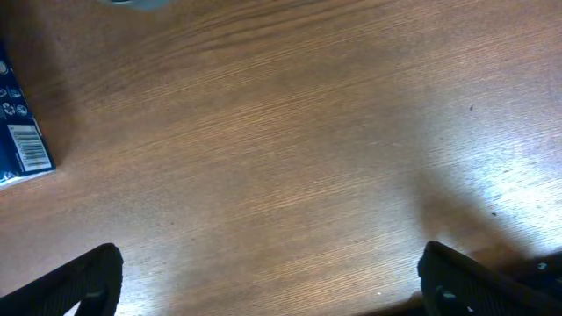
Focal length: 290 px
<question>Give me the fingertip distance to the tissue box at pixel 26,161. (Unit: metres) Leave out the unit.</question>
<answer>0.298</answer>
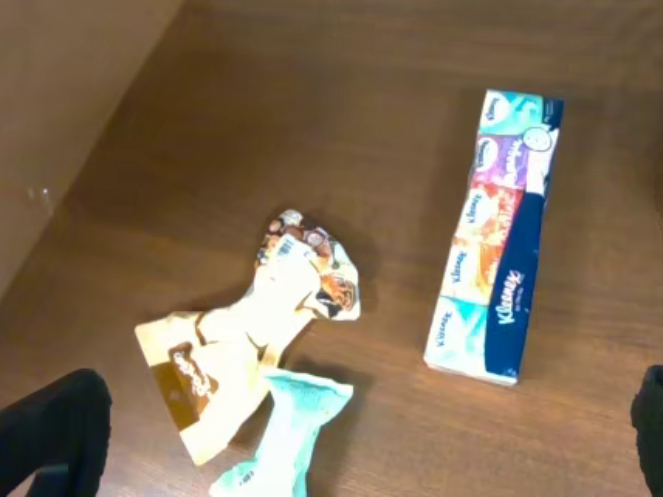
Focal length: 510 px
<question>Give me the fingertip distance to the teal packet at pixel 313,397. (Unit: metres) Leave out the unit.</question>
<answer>0.360</answer>
